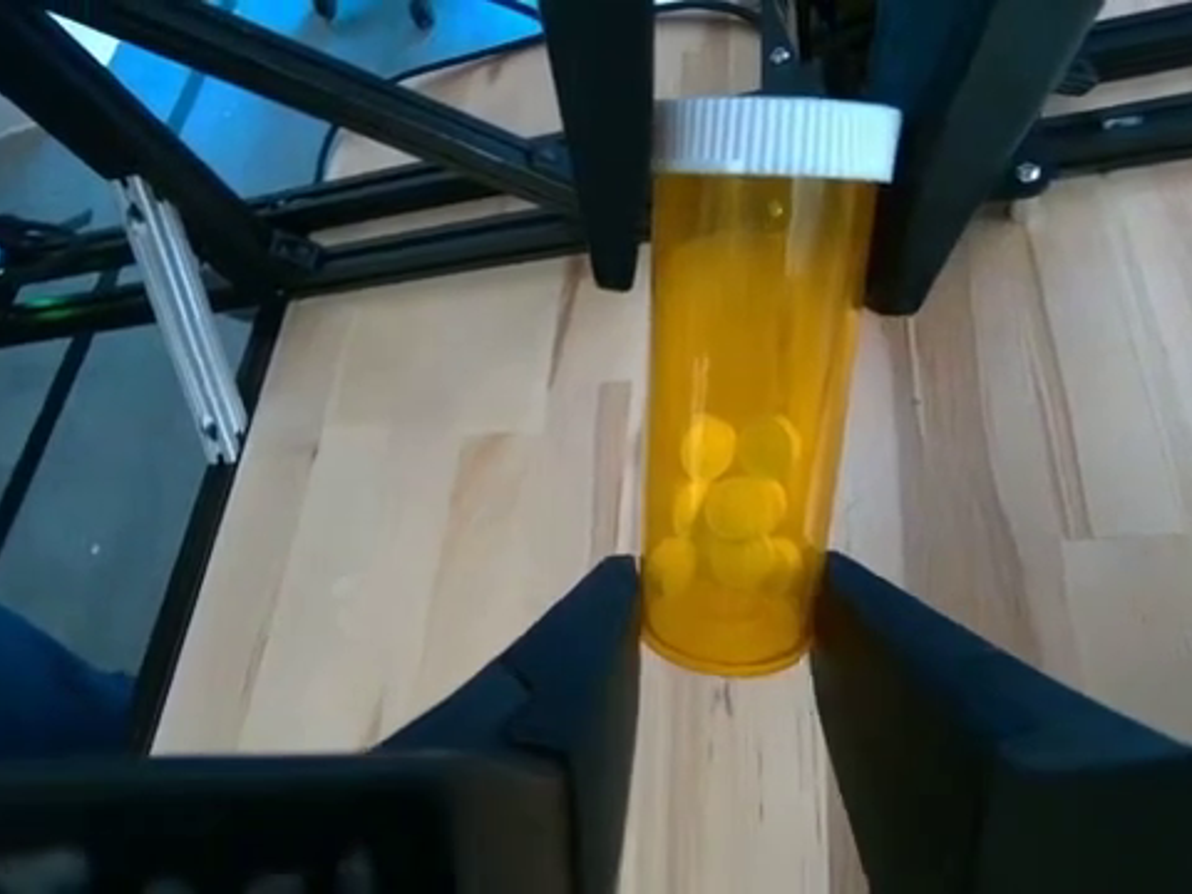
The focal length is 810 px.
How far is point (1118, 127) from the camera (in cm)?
34.7
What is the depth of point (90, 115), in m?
0.364
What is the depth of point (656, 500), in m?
0.096
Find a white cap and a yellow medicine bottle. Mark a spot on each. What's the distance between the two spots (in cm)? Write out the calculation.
White cap: pixel (721, 135), depth: about 7.8 cm
Yellow medicine bottle: pixel (771, 162), depth: about 7.8 cm
Gap across the image: about 0.6 cm
Depth gap = 7.8 - 7.8 = 0.0 cm
Total distance = sqrt(gap across the image^2 + depth gap^2) = sqrt(0.6^2 + 0.0^2) = 0.6 cm
